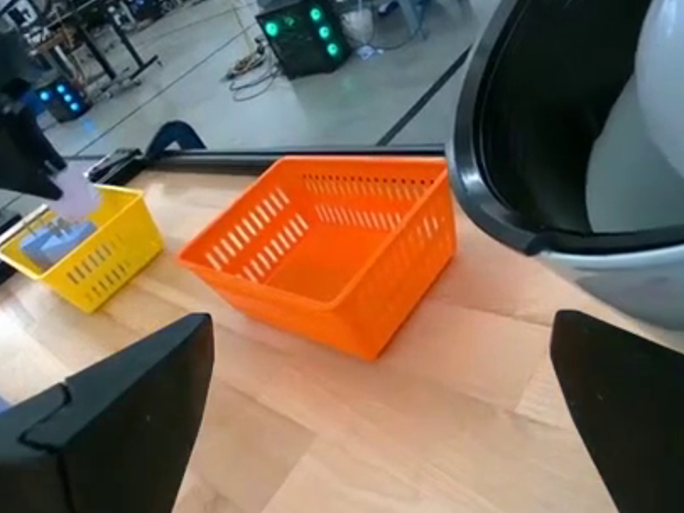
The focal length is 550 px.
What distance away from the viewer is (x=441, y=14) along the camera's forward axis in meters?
3.452

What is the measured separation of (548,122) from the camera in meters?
0.128

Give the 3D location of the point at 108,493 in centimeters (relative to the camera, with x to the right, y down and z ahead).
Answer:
(-2.9, 3.0, 6.9)

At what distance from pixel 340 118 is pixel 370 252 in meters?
2.620

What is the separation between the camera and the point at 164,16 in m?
4.604

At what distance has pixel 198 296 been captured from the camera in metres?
0.412

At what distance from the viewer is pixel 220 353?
1.141ft

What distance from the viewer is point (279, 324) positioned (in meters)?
0.332

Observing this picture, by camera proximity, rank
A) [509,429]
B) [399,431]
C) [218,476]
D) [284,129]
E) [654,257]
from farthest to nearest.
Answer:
[284,129], [218,476], [399,431], [509,429], [654,257]

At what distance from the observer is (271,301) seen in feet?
0.945

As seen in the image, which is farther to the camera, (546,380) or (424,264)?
(424,264)

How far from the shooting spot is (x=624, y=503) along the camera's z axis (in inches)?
3.40

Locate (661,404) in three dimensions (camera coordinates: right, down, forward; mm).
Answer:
(45, 21, 77)

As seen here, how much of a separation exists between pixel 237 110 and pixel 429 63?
4.892 ft

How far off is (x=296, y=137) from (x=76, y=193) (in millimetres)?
2520

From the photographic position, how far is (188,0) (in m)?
4.563

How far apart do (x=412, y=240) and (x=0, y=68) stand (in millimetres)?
377

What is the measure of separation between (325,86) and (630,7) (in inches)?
134.22

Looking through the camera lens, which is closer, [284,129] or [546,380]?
[546,380]

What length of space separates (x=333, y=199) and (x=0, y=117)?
0.989 feet

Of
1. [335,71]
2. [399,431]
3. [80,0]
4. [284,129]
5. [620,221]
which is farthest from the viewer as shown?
[80,0]

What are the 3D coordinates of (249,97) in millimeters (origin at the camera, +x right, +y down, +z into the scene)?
(-672, -1155, 3924)

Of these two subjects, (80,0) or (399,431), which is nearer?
(399,431)
